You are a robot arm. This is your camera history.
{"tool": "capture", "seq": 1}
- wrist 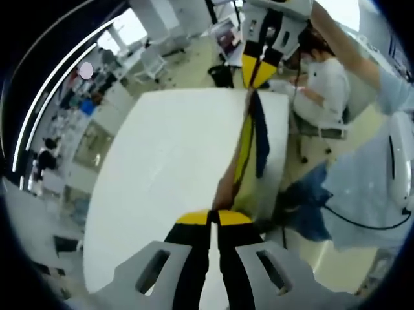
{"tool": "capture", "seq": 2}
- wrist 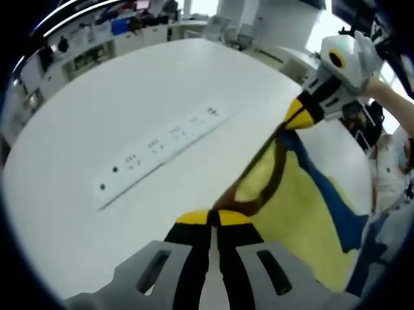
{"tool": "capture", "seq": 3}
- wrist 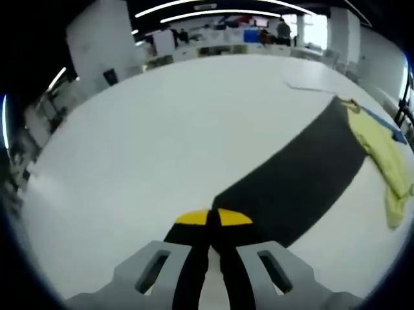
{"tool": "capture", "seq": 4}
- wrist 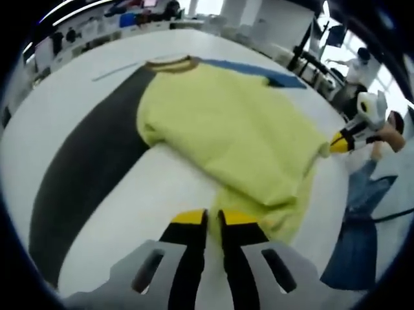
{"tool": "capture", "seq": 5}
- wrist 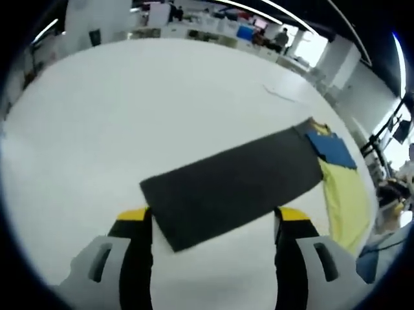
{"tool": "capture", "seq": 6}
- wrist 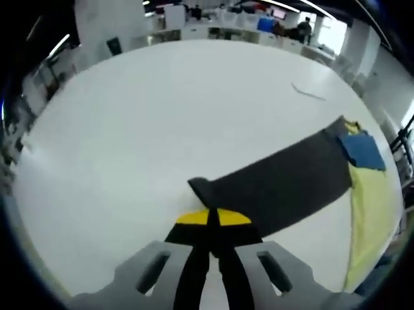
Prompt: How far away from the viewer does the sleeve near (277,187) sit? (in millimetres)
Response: 164

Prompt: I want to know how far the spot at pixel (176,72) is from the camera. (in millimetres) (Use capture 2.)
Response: 333

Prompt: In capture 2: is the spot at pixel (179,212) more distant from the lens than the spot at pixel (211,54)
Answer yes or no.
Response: No

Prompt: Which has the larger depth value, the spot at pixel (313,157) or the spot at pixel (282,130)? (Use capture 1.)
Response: spot at pixel (313,157)

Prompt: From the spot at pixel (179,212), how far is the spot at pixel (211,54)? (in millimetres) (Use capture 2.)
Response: 566

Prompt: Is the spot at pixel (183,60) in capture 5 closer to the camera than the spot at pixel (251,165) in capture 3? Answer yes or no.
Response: No

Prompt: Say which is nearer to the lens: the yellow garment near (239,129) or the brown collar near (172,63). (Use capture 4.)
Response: yellow garment

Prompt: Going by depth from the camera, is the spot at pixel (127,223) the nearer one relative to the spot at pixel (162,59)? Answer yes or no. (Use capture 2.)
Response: Yes

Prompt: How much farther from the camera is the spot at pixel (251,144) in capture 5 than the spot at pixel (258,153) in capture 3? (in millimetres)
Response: 37

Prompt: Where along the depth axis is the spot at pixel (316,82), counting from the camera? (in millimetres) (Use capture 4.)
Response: 1238

